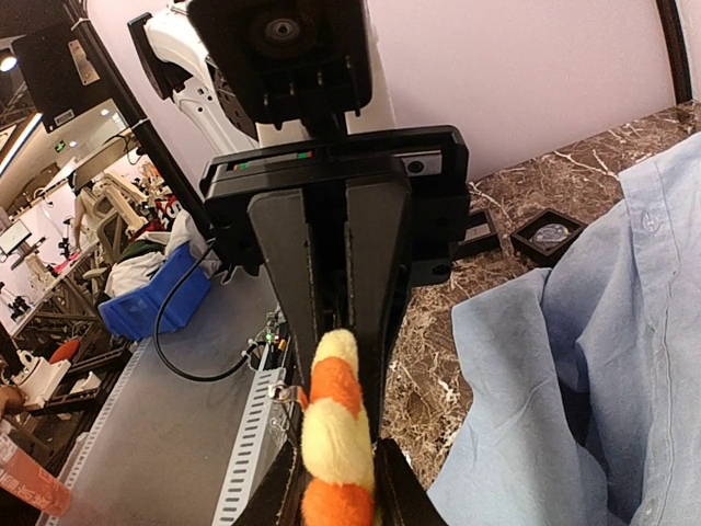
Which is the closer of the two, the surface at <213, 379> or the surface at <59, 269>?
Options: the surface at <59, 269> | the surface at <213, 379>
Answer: the surface at <213, 379>
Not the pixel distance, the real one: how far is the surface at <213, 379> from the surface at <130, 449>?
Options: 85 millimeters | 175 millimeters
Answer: 175 millimeters
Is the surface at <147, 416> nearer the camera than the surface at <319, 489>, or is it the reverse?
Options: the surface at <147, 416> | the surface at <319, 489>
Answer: the surface at <319, 489>
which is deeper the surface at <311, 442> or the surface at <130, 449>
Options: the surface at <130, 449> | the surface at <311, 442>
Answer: the surface at <130, 449>
